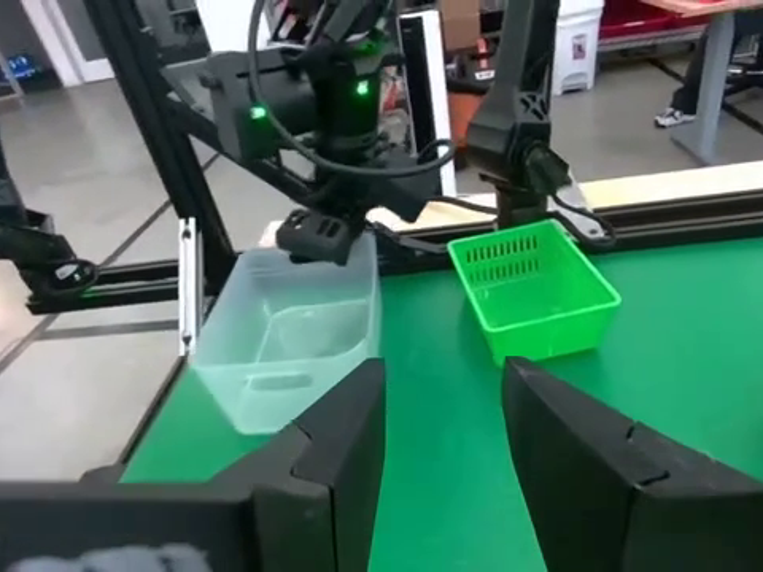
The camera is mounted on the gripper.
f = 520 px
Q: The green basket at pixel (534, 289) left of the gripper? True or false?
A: False
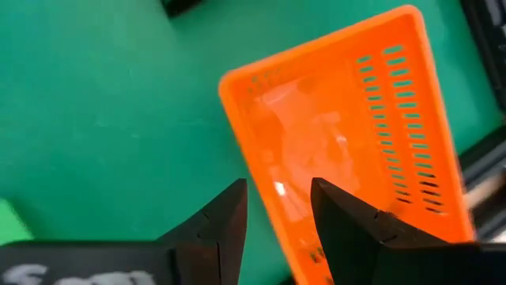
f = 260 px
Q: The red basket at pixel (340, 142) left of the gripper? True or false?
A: False
